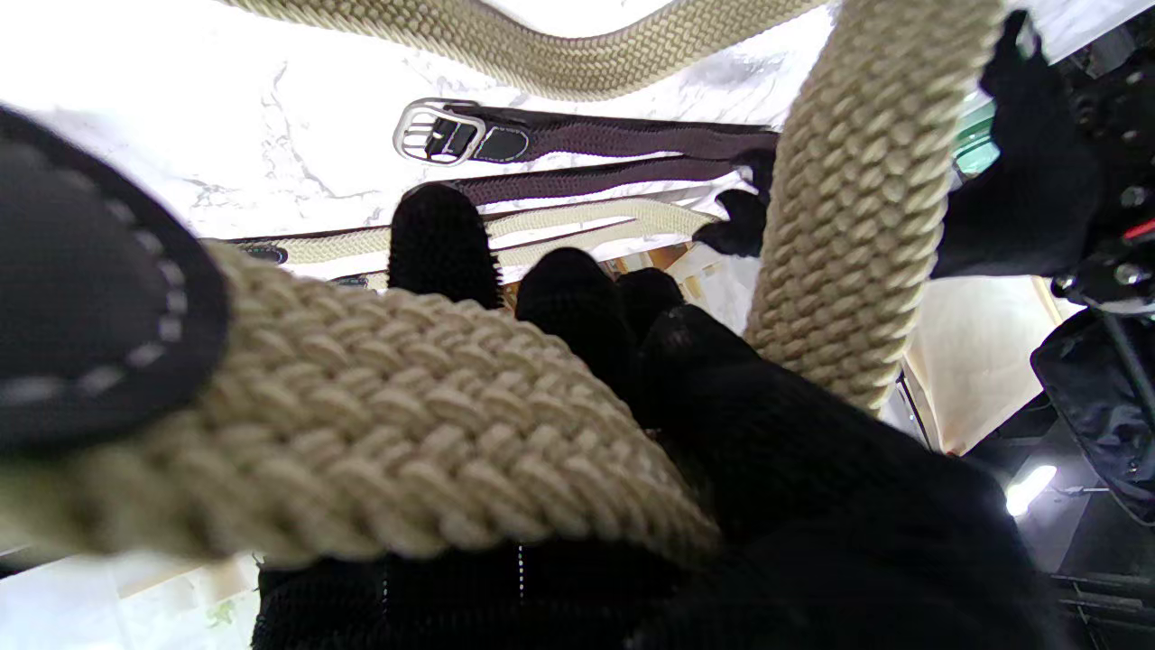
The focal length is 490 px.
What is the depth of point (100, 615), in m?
0.425
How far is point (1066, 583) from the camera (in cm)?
248.9
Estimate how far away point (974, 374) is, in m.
2.102
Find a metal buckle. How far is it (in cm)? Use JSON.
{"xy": [427, 109], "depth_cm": 24.7}
